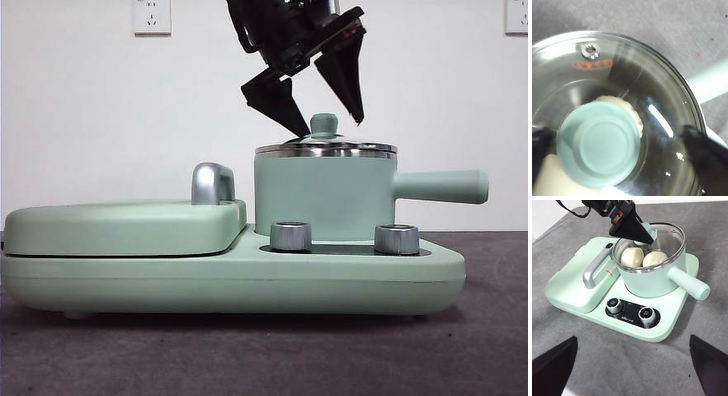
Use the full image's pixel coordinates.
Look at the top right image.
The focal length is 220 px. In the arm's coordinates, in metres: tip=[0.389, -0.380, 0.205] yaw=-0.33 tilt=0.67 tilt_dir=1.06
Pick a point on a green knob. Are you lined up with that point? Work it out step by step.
Green knob: at (601, 143)
Spot straight below the gripper: (618, 132)
Gap right in the picture ≈ -0.011 m
Gap up in the picture ≈ -0.006 m
Picture right, in the arm's axes = (cos(yaw), sin(yaw)) = (cos(-0.33), sin(-0.33)) = (0.946, -0.324)
Picture up, in the arm's axes = (-sin(yaw), cos(yaw)) = (0.324, 0.946)
Move = gap right × picture right + gap up × picture up = -0.011 × (0.946, -0.324) + (-0.006) × (0.324, 0.946) = (-0.012, -0.002) m
New position = tip + move = (0.389, -0.380) + (-0.012, -0.002) = (0.377, -0.382) m
Distance to move = √((-0.012)² + (-0.002)²) = 0.012 m
Lined up (within 0.02 m)? 0.012 < 0.02, so yes
